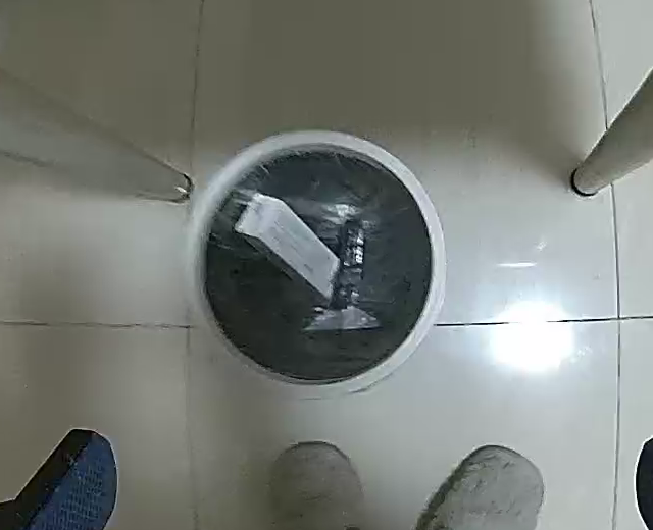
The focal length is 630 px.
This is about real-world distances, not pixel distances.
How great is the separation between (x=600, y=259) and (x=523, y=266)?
102mm

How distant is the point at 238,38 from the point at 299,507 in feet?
2.116

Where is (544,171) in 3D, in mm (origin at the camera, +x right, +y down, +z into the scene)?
(279, -120, 771)

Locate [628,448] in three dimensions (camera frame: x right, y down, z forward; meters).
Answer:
(0.388, 0.242, 0.728)

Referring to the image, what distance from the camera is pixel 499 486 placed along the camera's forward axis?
0.728m

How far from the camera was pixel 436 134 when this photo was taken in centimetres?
79.8

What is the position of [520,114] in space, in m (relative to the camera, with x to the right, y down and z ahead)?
(0.252, -0.197, 0.781)

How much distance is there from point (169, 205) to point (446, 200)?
0.373 m

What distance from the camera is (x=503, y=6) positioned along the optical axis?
2.600 feet

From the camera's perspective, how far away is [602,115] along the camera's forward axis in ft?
2.500

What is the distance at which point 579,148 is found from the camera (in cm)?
76.5

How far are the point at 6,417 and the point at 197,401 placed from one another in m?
0.334

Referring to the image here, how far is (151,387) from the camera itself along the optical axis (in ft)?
2.753

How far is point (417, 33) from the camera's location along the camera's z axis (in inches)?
31.92

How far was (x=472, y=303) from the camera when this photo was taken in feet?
2.547

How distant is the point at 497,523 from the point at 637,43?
0.669m

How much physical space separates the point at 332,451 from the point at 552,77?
0.571 meters

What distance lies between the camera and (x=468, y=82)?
79.5cm
